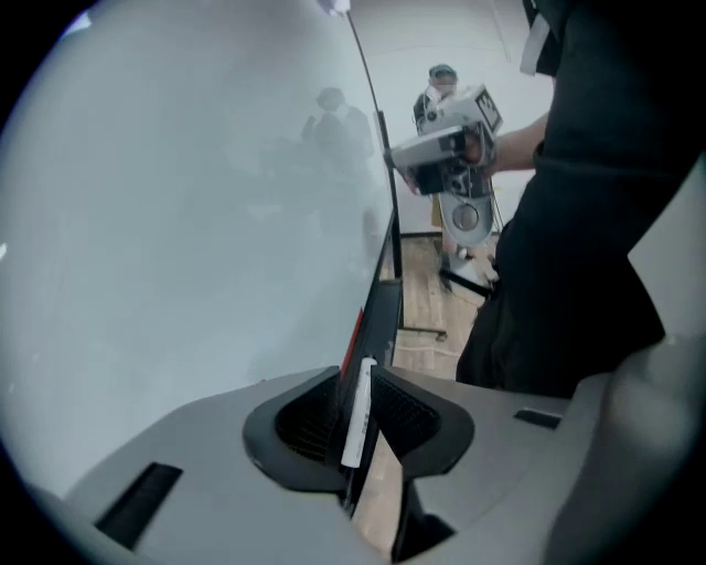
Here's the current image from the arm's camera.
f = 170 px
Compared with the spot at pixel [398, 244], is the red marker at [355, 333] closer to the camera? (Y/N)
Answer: Y
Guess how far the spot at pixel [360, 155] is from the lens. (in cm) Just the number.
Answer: 23.6
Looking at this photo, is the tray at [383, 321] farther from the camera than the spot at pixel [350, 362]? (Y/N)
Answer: Y
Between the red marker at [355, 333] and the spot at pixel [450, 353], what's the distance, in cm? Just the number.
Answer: 93.4
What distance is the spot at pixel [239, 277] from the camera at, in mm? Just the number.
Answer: 67
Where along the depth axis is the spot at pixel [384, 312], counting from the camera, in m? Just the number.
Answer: 0.232
